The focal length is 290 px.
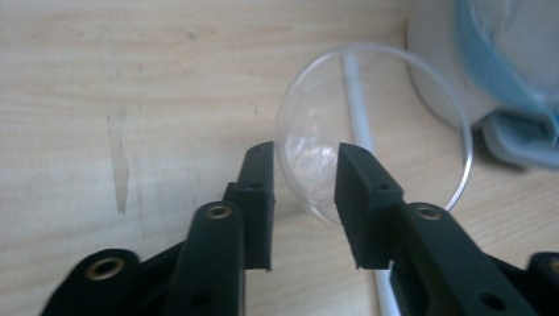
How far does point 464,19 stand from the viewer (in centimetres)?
19.4

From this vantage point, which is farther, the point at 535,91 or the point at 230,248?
the point at 535,91

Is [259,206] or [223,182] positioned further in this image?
[223,182]

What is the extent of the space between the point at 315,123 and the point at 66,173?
0.534ft

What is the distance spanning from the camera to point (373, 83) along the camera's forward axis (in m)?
0.254

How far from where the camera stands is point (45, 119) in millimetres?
176

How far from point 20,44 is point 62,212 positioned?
132 mm

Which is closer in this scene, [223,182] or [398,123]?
[223,182]

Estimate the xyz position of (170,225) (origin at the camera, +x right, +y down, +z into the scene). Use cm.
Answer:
(-6.2, 3.8, 16.2)

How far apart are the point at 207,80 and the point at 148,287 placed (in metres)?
0.179

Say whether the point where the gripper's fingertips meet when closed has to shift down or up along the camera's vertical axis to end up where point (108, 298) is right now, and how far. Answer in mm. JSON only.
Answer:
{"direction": "down", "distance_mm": 17}

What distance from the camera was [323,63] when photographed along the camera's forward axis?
25.0 cm

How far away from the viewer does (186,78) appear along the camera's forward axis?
213 mm

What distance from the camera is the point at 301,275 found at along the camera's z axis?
0.537 ft

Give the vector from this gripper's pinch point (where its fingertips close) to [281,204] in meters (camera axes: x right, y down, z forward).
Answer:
(-0.008, 0.022, 0.068)

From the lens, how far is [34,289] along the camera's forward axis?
13.6 centimetres

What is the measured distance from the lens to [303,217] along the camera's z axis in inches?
7.13

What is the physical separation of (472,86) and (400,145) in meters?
0.066

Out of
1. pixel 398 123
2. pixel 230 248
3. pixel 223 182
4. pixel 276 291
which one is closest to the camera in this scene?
pixel 230 248

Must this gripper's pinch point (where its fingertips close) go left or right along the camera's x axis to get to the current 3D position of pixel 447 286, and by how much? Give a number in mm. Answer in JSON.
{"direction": "right", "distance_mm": 20}

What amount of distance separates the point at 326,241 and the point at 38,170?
0.172 meters

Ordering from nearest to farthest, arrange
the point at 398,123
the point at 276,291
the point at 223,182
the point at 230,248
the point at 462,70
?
1. the point at 230,248
2. the point at 276,291
3. the point at 223,182
4. the point at 462,70
5. the point at 398,123

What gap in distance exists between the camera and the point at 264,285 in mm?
157

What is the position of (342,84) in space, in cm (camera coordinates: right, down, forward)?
(5.3, -6.2, 24.3)

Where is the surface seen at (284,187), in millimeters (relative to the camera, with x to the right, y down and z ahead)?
(3, 19, 188)

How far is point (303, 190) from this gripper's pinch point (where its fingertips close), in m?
0.076
